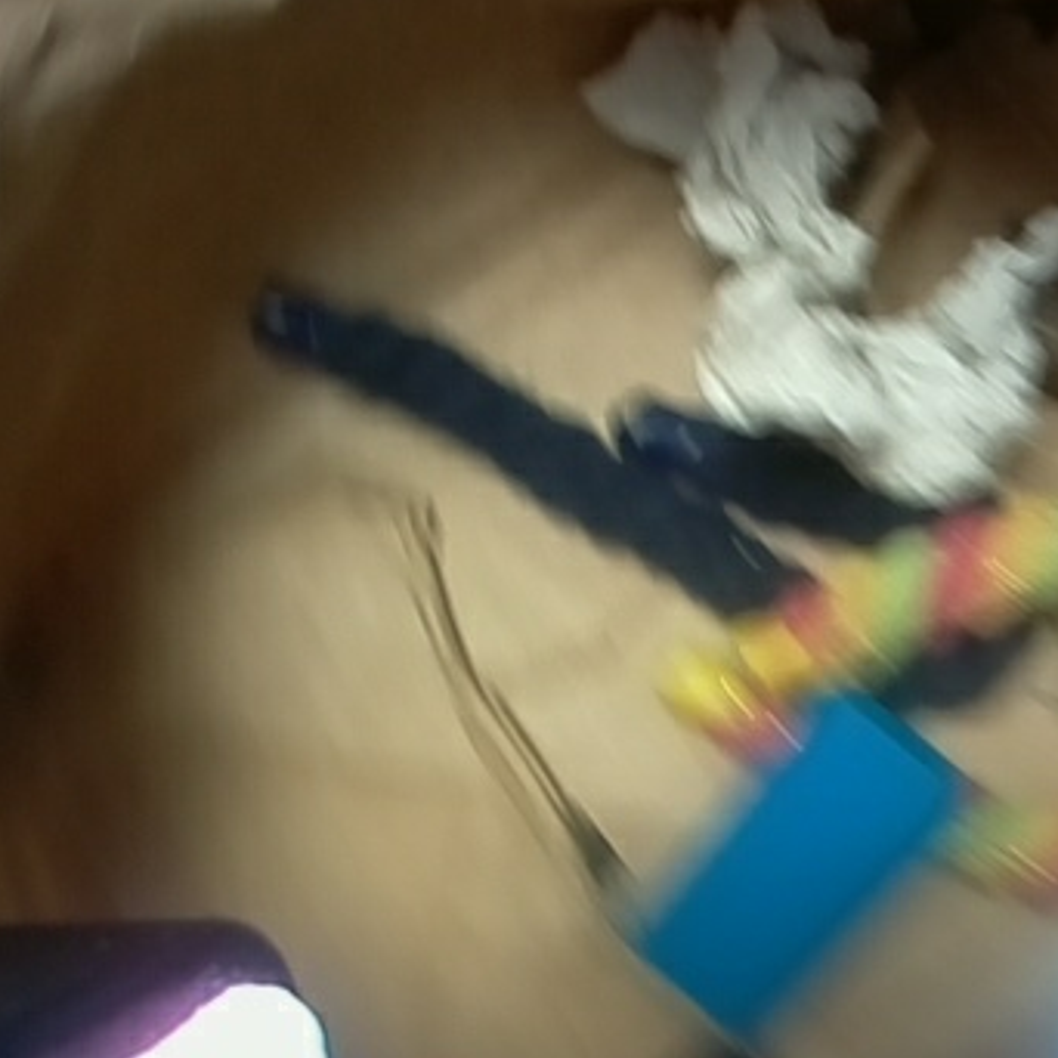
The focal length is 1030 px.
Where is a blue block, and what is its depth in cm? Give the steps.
Position in the image: (802, 867)
Opposite edges: (737, 817), (863, 916)
Span in the image = sqrt((863 - 737)**2 + (916 - 817)**2) = 160 px
True span ~ 2.8 cm
Depth = focal length * true span / span in the image = 1030 * 2.8 / 160 = 18.0 cm
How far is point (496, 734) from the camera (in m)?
0.201
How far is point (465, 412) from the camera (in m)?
0.204
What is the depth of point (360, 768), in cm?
20.2
